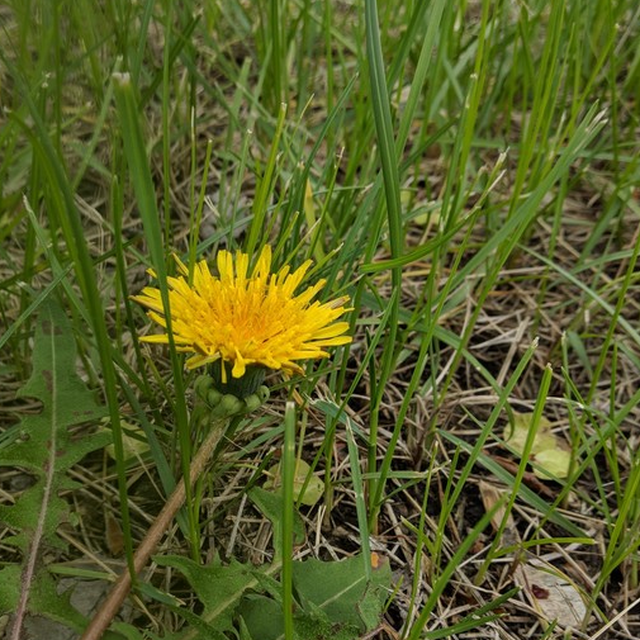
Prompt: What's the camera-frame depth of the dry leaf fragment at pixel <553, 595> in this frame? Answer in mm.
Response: Approximately 249 millimeters

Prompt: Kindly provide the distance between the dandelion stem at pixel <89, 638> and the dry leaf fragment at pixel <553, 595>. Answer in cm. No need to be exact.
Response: Approximately 10 centimeters

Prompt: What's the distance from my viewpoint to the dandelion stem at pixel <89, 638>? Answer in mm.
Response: Approximately 221 millimeters

